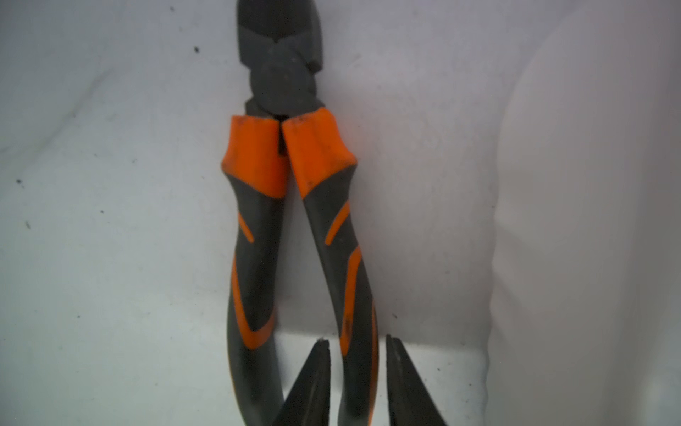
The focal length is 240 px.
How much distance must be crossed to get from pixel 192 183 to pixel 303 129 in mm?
52

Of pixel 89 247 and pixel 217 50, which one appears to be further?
pixel 89 247

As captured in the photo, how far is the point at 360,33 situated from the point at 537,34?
50 mm

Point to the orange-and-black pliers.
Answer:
(292, 165)

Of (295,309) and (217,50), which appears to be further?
(295,309)

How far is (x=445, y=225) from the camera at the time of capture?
0.085 metres

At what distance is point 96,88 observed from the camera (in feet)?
0.274

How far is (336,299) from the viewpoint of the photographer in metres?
0.077

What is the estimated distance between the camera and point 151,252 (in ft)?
0.324

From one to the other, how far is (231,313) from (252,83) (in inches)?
2.72

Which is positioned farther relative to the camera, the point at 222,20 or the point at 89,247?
the point at 89,247

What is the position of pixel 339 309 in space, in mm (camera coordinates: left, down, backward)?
(4, 29, -77)

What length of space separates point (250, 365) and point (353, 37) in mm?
108

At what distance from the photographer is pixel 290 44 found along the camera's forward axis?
67 mm

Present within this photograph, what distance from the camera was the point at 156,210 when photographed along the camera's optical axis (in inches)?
3.67

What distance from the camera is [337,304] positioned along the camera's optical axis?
0.077m

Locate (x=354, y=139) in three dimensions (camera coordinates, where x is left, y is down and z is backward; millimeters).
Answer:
(-1, -24, -81)

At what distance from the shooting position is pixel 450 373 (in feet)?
0.332
